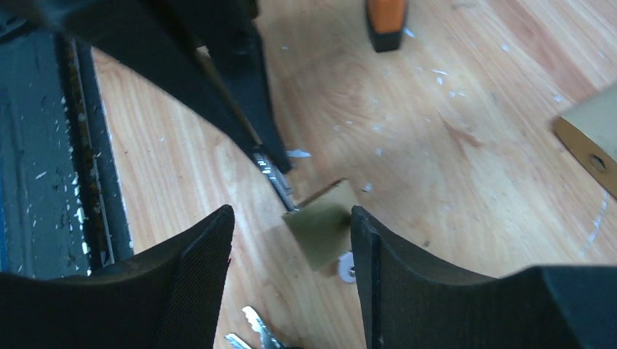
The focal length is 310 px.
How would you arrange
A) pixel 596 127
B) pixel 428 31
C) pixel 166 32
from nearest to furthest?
1. pixel 166 32
2. pixel 596 127
3. pixel 428 31

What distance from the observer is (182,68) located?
0.369ft

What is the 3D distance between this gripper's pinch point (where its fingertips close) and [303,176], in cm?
3.7

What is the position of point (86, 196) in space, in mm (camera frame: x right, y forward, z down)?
(-152, 216, 17)

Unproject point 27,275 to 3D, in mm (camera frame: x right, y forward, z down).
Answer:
(-184, 205, 68)

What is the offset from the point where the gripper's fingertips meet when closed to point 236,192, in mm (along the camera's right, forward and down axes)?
(-36, 38, -8)

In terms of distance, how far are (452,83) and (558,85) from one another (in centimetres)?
5.2

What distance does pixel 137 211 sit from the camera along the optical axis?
0.199 metres

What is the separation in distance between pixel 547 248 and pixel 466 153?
2.27 inches

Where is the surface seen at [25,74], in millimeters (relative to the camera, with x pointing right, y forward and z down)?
(-230, 255, -81)

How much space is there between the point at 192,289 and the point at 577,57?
0.705ft

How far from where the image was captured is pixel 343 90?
19.0 centimetres

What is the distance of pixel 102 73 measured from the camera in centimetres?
23.8

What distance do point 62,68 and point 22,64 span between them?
0.132 feet

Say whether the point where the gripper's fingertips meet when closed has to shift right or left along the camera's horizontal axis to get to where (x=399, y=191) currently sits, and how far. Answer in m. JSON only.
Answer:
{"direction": "right", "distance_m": 0.056}

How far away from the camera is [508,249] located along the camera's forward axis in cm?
14.9

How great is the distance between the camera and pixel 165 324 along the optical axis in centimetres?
7.4

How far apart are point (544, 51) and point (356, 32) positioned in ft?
0.344

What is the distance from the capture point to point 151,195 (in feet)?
0.656

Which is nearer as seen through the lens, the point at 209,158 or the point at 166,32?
the point at 166,32

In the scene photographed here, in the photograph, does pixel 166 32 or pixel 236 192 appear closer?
pixel 166 32

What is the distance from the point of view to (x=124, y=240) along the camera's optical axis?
0.201 metres

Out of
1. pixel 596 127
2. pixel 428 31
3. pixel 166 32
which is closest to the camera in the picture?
pixel 166 32

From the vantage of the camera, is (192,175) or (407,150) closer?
(407,150)

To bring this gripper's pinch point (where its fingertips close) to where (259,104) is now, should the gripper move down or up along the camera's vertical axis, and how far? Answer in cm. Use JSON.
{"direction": "up", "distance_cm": 5.0}

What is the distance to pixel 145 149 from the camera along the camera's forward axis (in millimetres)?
211

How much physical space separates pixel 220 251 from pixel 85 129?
0.618 feet
